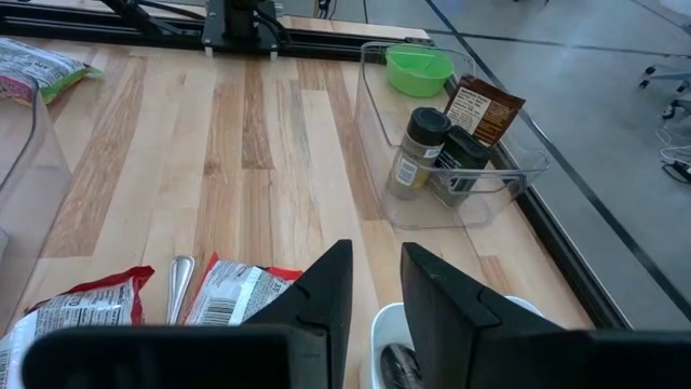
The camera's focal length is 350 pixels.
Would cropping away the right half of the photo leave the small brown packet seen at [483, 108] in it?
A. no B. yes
A
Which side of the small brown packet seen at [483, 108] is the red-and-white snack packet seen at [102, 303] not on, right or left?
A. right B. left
A
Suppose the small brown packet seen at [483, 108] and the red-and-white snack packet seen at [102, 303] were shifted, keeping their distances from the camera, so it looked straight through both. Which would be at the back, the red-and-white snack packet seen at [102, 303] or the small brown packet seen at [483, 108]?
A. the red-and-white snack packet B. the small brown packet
B
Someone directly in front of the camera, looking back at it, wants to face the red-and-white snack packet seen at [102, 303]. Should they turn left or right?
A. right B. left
A
